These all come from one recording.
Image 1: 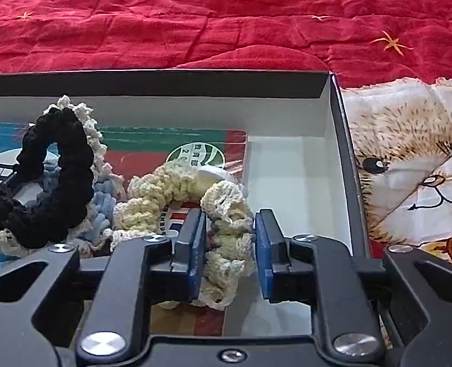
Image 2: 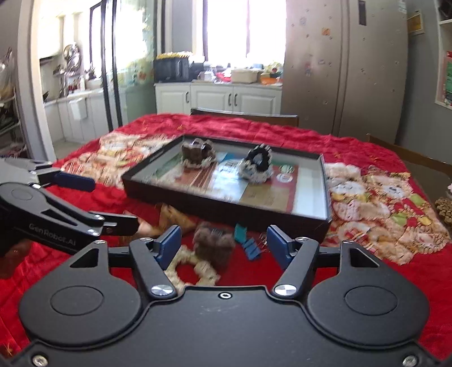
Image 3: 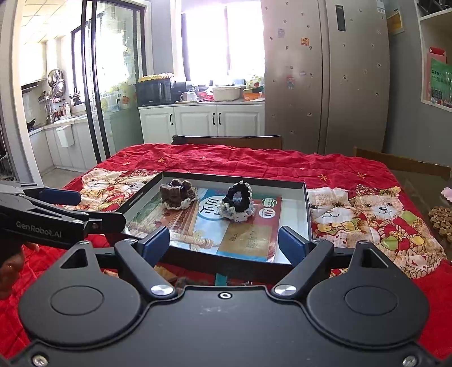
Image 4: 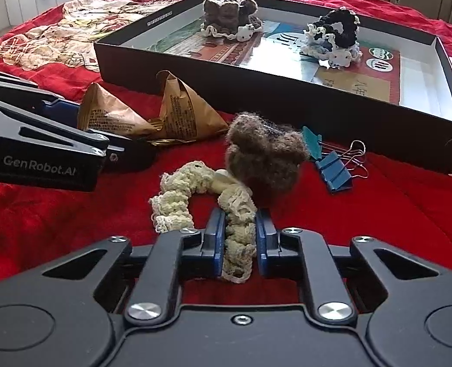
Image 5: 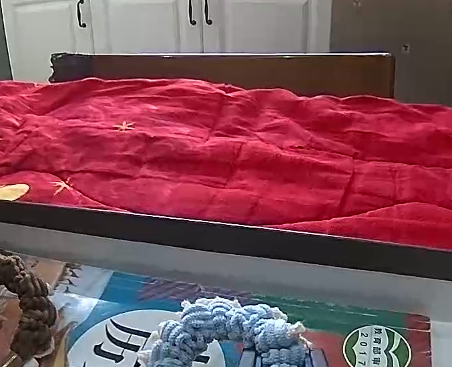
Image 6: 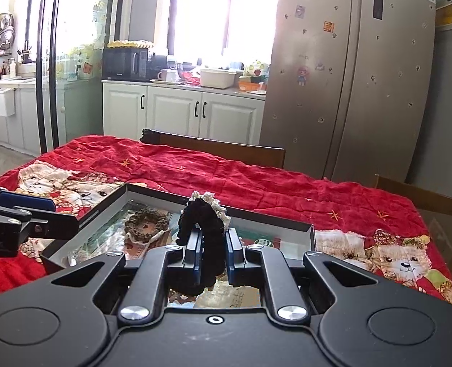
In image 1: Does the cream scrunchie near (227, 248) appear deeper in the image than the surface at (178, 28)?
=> No
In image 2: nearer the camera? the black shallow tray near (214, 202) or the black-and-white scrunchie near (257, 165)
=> The black shallow tray is closer.
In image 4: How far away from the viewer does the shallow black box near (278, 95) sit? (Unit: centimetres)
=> It's roughly 21.5 centimetres from the lens.
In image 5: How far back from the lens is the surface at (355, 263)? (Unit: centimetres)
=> 21.6 centimetres from the camera.
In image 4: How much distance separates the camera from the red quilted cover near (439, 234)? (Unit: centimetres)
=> 16.0 centimetres, roughly.
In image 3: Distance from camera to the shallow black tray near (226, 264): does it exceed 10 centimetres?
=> Yes
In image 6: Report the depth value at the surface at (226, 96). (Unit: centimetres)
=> I'd say 177.0 centimetres.
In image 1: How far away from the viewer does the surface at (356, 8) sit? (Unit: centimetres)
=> 34.2 centimetres from the camera.
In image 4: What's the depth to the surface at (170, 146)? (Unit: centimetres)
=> Roughly 21.7 centimetres from the viewpoint.
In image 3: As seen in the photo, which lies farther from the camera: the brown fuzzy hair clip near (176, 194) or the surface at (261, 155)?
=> The surface at (261, 155) is deeper.
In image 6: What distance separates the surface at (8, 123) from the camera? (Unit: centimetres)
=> I'd estimate 221.6 centimetres.
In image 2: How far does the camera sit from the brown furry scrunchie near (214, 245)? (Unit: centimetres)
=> That's 20.6 centimetres.
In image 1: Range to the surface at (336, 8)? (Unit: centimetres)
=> It's 34.7 centimetres away.
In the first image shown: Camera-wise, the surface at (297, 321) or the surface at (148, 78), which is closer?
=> the surface at (297, 321)
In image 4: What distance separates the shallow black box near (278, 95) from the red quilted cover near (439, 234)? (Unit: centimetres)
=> About 14.1 centimetres, straight-line.
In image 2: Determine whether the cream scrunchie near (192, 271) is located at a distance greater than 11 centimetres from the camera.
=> Yes
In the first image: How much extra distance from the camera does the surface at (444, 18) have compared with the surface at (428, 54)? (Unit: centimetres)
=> 5.2 centimetres behind.
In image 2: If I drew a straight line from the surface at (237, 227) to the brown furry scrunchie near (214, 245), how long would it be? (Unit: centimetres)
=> Best guess: 7.0 centimetres.
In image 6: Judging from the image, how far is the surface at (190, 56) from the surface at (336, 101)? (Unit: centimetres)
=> I'd say 140.9 centimetres.
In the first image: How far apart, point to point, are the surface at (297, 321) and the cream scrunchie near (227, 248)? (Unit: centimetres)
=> Around 4.0 centimetres.
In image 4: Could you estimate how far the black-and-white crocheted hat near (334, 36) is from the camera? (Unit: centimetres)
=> Its depth is about 26.7 centimetres.
